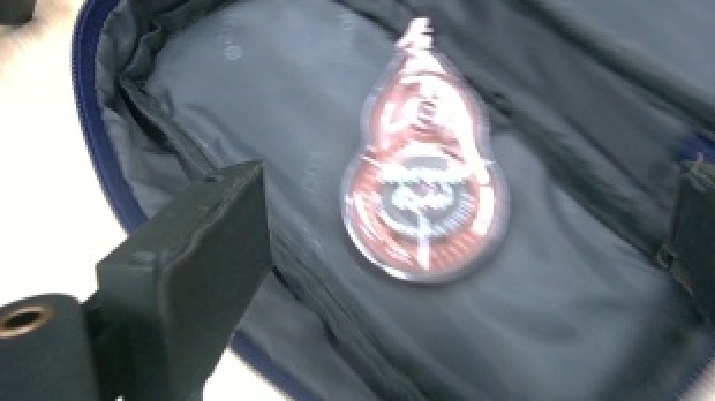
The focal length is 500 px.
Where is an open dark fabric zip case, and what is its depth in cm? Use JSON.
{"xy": [630, 24], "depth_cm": 16.0}
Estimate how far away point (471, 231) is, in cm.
16.5
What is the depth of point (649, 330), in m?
0.156
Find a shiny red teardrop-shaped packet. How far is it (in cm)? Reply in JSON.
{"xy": [423, 176], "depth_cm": 17.3}
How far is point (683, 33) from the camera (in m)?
0.162
